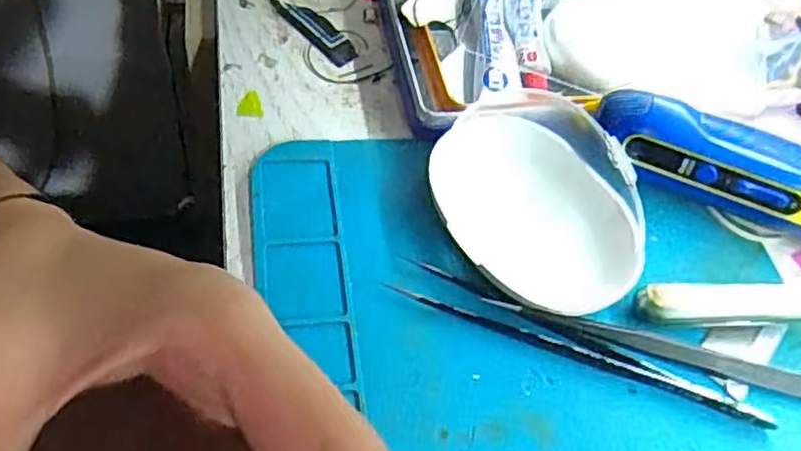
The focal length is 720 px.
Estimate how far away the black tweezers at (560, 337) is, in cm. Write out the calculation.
Edges: (421, 269), (774, 420)
Real span across the view ≈ 13.2 cm
Span in pixels = √((774 - 421)² + (420 - 269)²) = 384 px
Depth = focal length × real span / span in pixels = 720 × 13.2 / 384 = 24.8 cm
